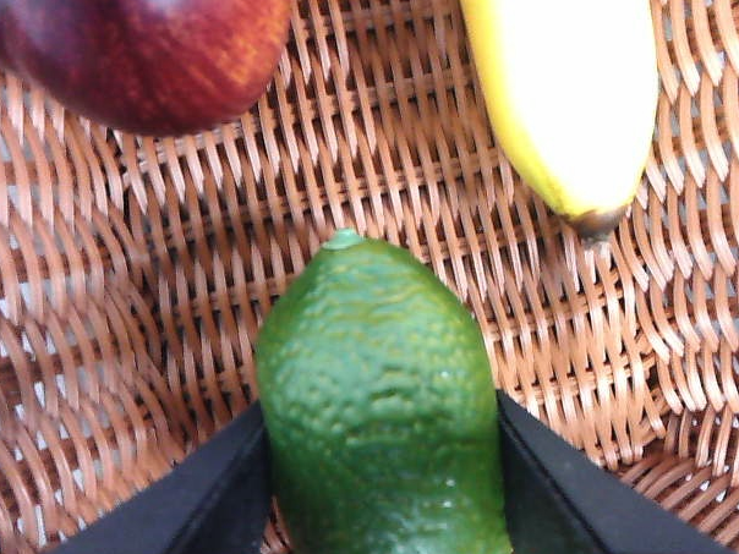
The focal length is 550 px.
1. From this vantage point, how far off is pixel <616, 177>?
~11.9 cm.
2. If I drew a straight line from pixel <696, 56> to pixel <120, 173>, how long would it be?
~15.5 cm.
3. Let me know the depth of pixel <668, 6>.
~14.4 cm.
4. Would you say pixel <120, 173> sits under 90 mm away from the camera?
No.
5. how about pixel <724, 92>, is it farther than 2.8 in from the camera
Yes.
